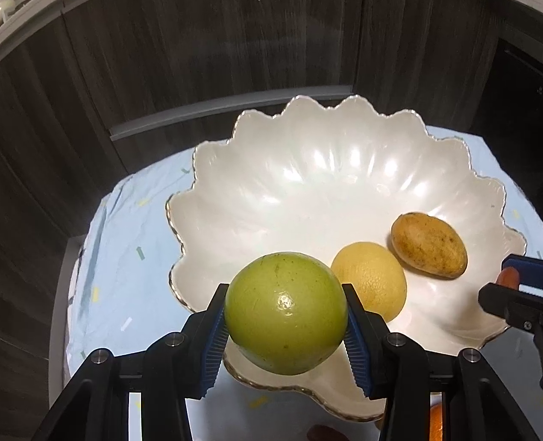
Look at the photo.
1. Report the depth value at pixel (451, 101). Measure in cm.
Estimated at 56.7 centimeters.
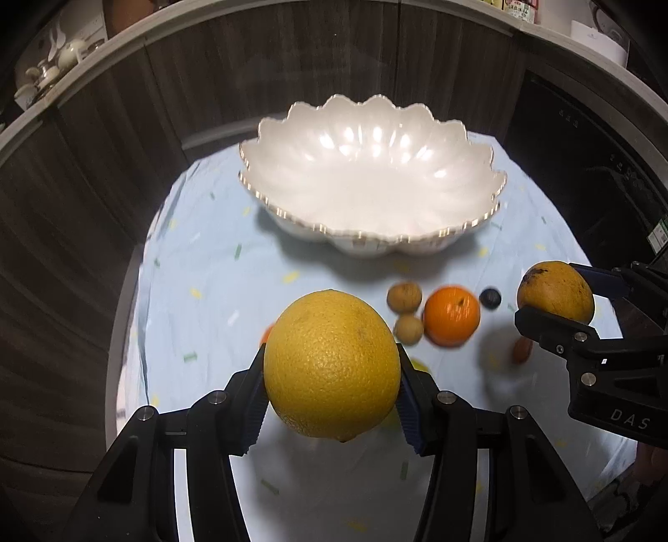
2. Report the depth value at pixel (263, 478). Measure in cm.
Estimated at 14.0 centimeters.
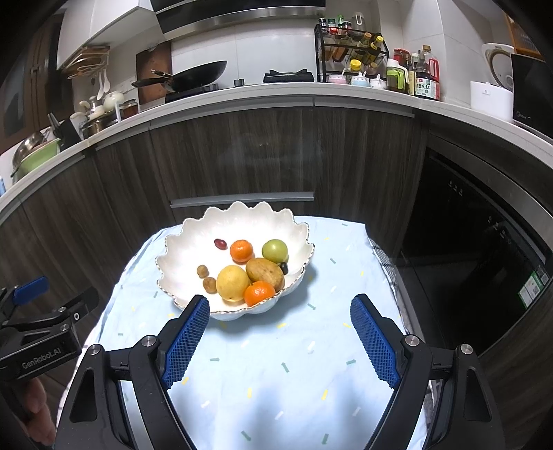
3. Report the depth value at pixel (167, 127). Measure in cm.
Estimated at 60.3 centimeters.
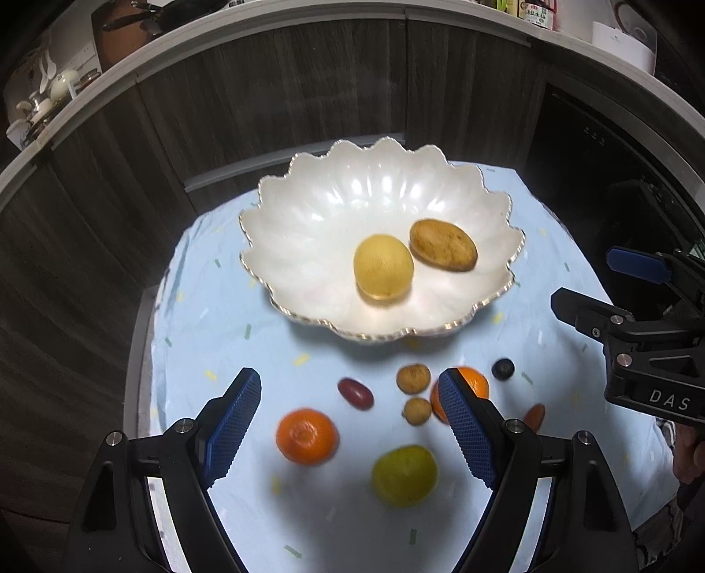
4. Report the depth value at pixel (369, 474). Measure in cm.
Estimated at 18.1 centimeters.
